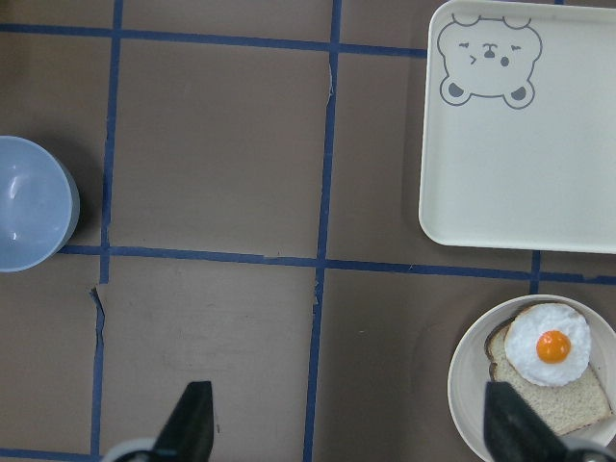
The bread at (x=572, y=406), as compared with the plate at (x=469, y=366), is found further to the right in the image.
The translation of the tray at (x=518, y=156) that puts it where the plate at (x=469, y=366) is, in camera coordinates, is 5.5 centimetres to the left, 23.4 centimetres down and 0.1 centimetres back.
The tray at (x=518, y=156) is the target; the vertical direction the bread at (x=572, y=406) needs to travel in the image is up.
